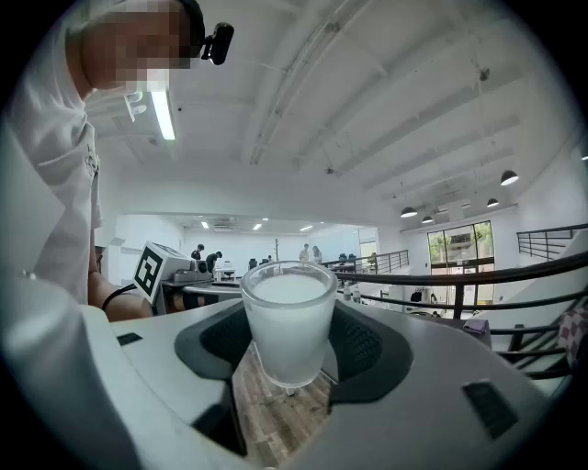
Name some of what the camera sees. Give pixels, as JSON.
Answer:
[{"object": "frosted white cup", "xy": [289, 322]}]

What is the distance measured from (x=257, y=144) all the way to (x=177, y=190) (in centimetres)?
206.5

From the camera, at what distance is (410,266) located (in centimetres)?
620.5

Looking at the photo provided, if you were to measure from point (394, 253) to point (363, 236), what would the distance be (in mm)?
1806

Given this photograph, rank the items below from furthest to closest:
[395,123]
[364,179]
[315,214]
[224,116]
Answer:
1. [364,179]
2. [315,214]
3. [395,123]
4. [224,116]

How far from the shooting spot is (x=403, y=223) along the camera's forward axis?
6.595 m

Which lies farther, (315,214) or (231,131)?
(315,214)

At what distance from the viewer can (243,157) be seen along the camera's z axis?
2962mm

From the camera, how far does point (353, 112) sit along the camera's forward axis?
195.8 cm

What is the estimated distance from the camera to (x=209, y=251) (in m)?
6.721

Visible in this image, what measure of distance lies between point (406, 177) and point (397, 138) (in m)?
2.258

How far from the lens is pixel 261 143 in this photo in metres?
2.565

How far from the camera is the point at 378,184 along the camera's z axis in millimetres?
4630

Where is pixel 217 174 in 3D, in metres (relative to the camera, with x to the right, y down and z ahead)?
(-1.846, -1.373, 2.922)

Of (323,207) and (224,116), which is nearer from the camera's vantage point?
(224,116)

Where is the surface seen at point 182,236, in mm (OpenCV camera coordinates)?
(-6001, 217, 6230)

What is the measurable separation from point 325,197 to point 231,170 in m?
2.833

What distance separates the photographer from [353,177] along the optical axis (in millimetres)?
4716
